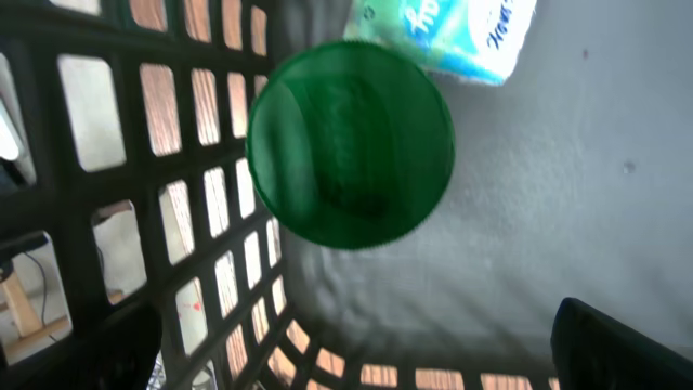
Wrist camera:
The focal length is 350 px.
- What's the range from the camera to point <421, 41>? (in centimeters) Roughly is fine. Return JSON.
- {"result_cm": 15}
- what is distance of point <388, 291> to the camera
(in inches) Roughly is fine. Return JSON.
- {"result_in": 8}
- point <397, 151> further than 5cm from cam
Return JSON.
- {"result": true}
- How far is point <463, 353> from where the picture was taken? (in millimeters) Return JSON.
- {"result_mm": 209}
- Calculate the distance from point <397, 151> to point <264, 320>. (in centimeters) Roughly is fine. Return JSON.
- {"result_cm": 12}
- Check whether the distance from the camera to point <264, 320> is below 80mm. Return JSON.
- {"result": false}
